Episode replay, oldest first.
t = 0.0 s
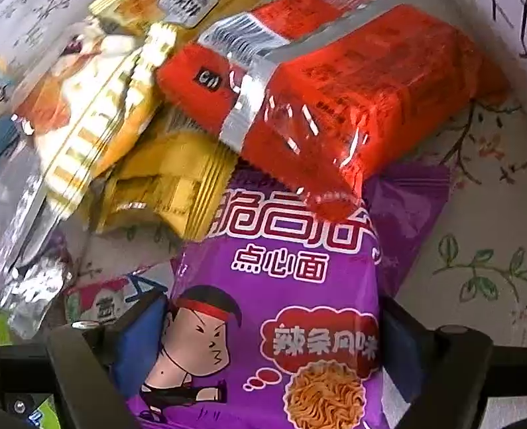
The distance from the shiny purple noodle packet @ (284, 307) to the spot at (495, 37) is 118 millimetres.
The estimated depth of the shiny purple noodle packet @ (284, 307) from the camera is 124 millimetres.
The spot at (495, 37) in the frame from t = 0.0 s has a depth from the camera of 152 millimetres.
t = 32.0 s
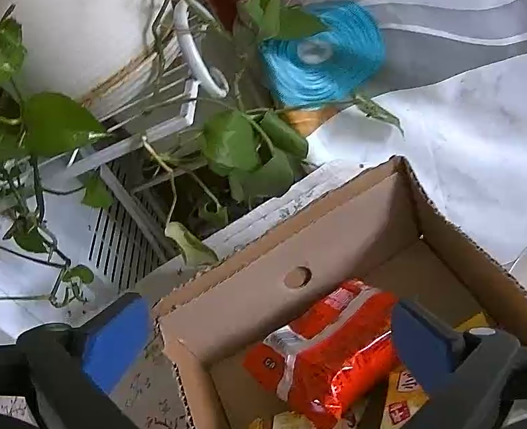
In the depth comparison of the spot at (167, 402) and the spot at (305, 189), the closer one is the spot at (167, 402).
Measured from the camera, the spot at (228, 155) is 351 millimetres away.
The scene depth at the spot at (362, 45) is 390 millimetres.
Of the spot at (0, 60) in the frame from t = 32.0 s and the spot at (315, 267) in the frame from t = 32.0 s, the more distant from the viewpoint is the spot at (315, 267) in the frame from t = 32.0 s.
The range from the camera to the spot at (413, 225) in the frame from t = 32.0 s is 340 millimetres.
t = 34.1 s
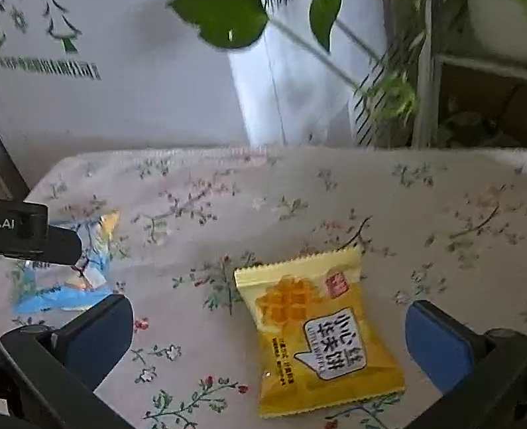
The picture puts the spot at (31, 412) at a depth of 72 millimetres.
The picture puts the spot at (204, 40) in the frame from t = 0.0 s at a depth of 159 millimetres.
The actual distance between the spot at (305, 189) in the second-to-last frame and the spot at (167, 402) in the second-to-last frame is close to 227 millimetres.
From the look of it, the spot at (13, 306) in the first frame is 197 millimetres from the camera.
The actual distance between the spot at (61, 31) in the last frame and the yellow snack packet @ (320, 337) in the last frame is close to 347 millimetres.
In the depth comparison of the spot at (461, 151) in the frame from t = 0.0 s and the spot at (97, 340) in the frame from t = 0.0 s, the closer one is the spot at (97, 340) in the frame from t = 0.0 s.
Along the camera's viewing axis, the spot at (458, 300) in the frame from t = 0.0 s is 159 millimetres out.
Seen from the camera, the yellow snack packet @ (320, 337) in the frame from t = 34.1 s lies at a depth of 231 millimetres.
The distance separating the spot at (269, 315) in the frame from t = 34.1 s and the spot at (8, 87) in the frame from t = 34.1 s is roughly 485 millimetres.
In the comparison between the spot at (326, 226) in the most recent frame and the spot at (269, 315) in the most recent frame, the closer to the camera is the spot at (269, 315) in the most recent frame.
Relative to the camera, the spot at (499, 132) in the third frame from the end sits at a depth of 168 millimetres.
